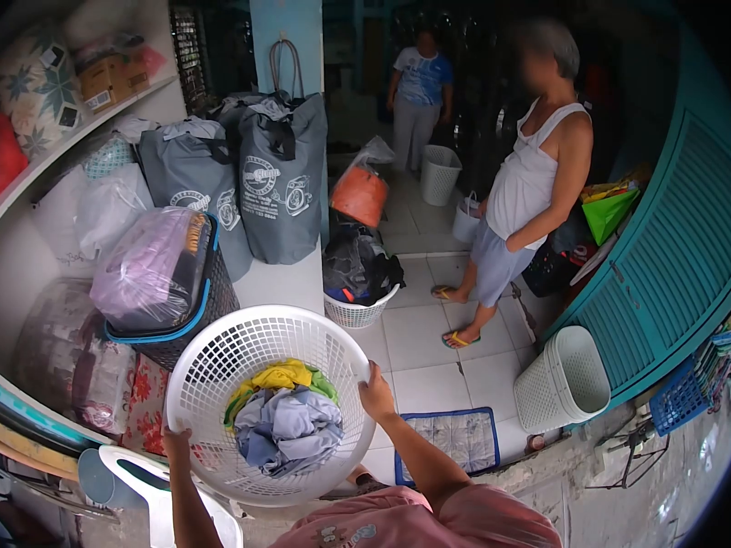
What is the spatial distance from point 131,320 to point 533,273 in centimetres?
201.3

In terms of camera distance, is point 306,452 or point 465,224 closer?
point 306,452

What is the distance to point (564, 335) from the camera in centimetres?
112.5

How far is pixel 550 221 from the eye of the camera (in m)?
0.73

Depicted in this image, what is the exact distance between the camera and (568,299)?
1.32 metres

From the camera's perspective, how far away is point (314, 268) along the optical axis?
1.16m

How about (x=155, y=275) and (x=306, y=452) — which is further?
(x=306, y=452)

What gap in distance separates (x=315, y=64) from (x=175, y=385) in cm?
123.5

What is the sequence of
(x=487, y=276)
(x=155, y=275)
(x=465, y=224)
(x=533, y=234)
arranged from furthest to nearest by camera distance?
(x=465, y=224)
(x=487, y=276)
(x=533, y=234)
(x=155, y=275)

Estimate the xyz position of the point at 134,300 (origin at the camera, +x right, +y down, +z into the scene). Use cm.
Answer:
(-46.5, 5.4, 42.1)

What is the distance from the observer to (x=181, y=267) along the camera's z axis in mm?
537

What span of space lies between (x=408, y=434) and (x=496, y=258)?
74.3cm

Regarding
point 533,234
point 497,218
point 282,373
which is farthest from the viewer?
point 497,218

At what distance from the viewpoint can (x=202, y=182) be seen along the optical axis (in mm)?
745

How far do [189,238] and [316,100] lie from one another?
2.111ft

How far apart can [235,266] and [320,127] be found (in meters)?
0.61

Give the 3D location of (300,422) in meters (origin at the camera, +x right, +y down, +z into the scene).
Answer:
(-0.159, 0.376, 0.623)

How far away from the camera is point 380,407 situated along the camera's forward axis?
1.531 ft

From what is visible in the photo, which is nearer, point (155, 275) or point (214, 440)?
point (155, 275)

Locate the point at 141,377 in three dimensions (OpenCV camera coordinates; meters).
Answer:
(-0.673, 0.319, 0.605)

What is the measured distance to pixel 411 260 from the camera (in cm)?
181.4

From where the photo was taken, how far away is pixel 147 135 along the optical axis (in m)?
0.57

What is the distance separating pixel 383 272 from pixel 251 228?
2.130ft
